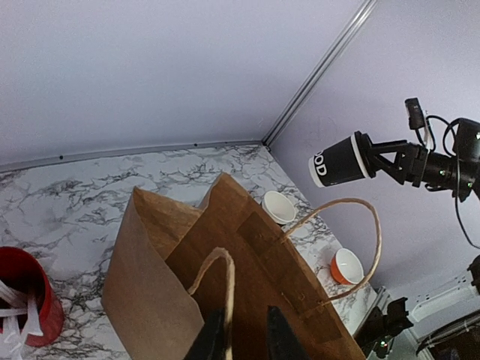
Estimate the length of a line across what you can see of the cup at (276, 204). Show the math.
Real span ≈ 9.1 cm
Edge pixels: (265, 193), (291, 220)
Apparent span = √((291 - 265)² + (220 - 193)²) = 37 px
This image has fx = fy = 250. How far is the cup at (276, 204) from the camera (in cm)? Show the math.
Distance = focal length · real span / apparent span = 250 · 9.1 / 37 = 61.5 cm
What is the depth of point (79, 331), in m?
0.303
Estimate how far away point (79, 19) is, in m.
0.308
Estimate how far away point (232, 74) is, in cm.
64.2
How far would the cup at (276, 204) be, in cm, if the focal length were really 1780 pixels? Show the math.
Distance = focal length · real span / apparent span = 1780 · 9.1 / 37 = 437.8 cm
